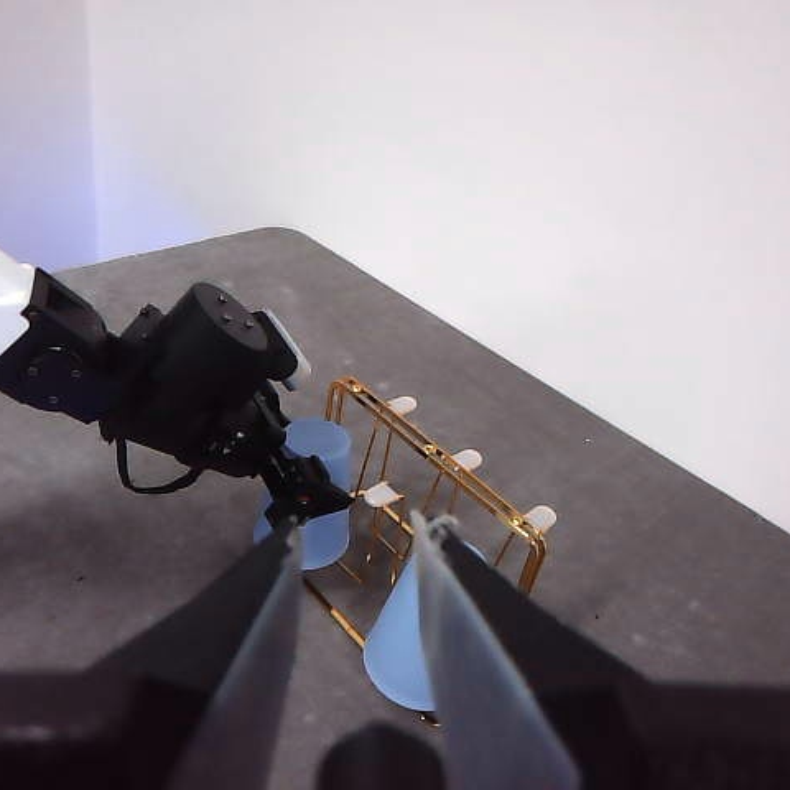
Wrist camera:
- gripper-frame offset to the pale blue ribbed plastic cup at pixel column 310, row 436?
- 1.8 inches to the left, 6.4 inches down, 15.7 inches forward
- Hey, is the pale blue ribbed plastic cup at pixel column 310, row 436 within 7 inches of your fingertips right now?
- no
